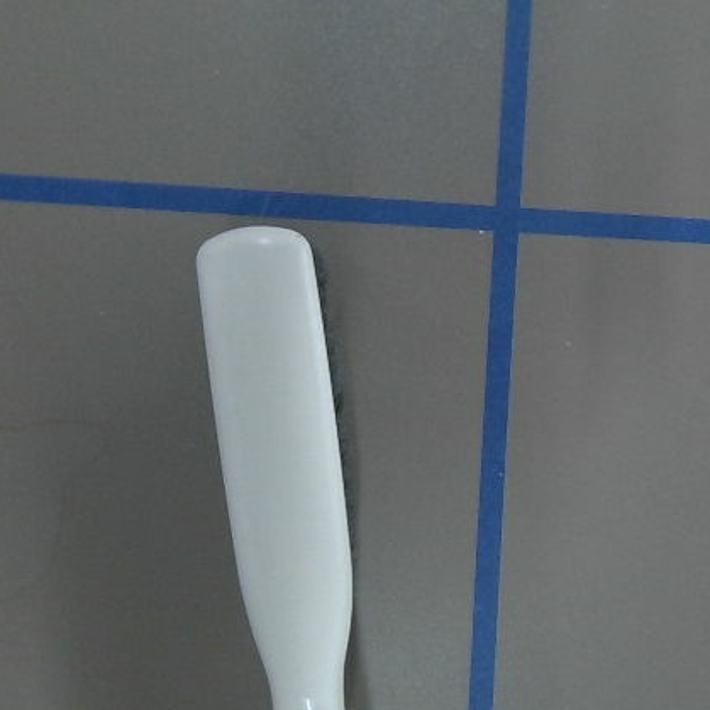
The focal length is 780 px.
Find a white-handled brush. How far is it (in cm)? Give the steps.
Location: (256, 271)
Opposite edges: (232, 529), (345, 513)
Size in pixels = √((345 − 232)² + (529 − 513)²) = 114 px
Real size ≈ 4.2 cm
Depth = focal length × real size / size in pixels = 780 × 4.2 / 114 = 28.7 cm
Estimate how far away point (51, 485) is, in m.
0.307
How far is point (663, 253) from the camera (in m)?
0.323
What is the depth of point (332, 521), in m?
0.299
